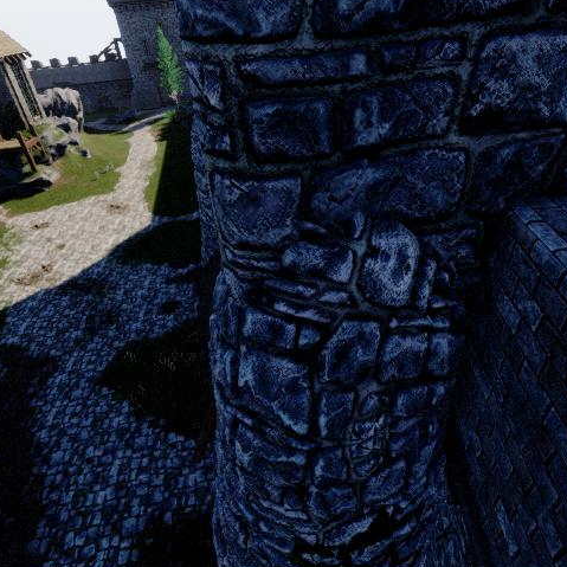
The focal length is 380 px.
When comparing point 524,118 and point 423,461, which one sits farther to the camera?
point 423,461

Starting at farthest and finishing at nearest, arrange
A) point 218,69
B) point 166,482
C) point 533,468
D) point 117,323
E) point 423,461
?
point 117,323, point 166,482, point 423,461, point 533,468, point 218,69

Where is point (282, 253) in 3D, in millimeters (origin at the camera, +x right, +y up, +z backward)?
(-11, 209, -2759)

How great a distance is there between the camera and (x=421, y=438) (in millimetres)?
3647

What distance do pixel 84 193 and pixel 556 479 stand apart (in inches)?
1438

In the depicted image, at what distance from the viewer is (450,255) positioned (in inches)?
121

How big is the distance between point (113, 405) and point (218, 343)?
42.2 feet

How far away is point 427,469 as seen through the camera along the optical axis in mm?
4052

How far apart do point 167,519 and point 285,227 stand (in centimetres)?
1152

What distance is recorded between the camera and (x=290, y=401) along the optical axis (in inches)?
116

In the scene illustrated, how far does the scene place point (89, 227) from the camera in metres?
26.7

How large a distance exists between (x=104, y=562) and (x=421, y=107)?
12.9 meters

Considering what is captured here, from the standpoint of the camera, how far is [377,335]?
2.83 meters

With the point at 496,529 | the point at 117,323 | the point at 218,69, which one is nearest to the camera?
the point at 218,69

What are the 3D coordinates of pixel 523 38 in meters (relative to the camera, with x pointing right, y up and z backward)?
(1.39, 1.41, -2.27)

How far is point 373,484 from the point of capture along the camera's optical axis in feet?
11.3

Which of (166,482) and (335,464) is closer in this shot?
(335,464)

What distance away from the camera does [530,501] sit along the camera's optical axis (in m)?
2.47

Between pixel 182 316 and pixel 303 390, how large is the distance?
16.5 meters

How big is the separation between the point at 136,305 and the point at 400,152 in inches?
750

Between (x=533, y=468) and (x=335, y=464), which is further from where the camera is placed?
(x=335, y=464)

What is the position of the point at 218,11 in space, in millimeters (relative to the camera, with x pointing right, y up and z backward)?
(-334, 1383, -1974)

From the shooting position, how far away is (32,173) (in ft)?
105
